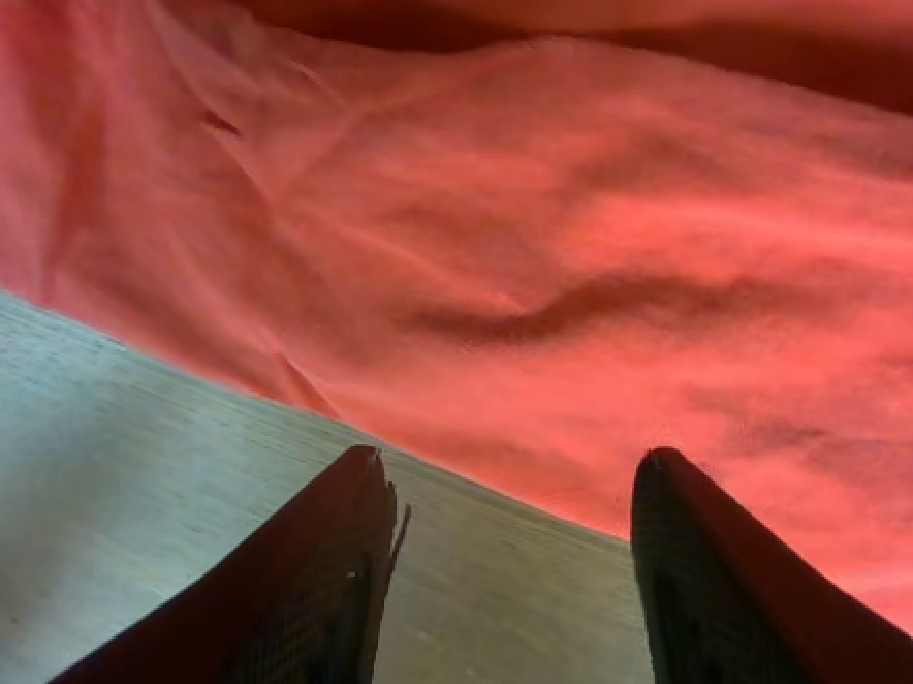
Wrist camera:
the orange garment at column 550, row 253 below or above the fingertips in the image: Above.
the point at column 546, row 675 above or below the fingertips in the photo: Below.
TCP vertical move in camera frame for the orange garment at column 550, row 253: Up.
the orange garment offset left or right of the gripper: Right 0.9 cm.
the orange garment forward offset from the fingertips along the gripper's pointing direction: 8.3 cm.
